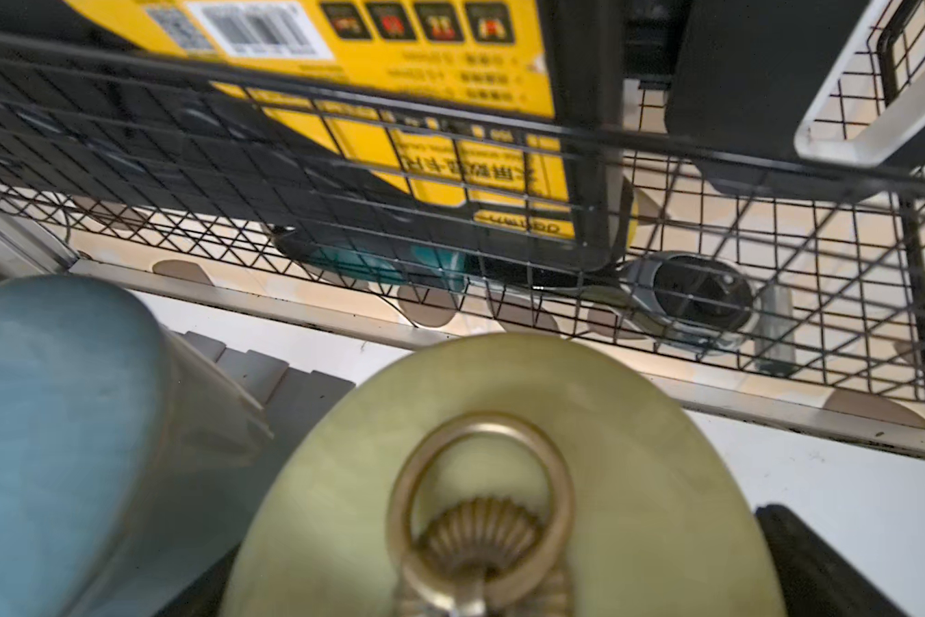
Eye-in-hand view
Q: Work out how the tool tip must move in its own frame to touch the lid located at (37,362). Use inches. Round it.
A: left by 4, up by 1, forward by 0
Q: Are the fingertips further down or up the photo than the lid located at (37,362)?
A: down
